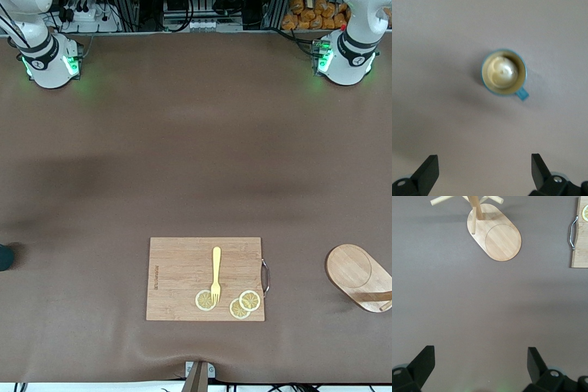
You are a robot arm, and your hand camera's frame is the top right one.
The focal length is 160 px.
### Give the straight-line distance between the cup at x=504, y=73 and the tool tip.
21.0 centimeters

